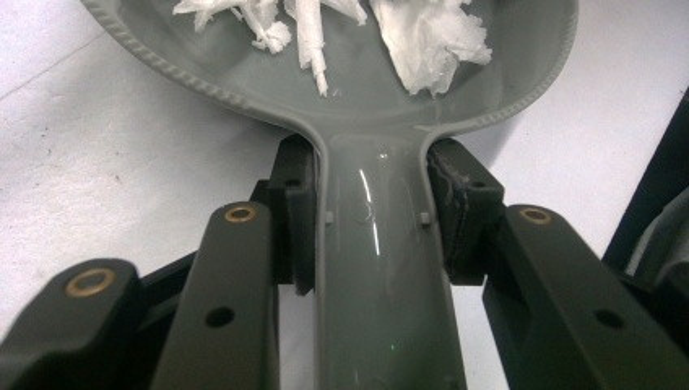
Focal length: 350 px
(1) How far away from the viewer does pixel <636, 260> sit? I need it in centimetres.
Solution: 24.7 centimetres
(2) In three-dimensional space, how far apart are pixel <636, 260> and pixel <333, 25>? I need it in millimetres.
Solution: 263 millimetres
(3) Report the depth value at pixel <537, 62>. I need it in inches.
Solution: 5.0 inches
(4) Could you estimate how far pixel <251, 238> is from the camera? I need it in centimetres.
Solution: 7.1 centimetres
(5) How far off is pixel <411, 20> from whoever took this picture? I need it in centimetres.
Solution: 13.8 centimetres
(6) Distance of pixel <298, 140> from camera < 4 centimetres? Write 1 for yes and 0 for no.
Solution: 0
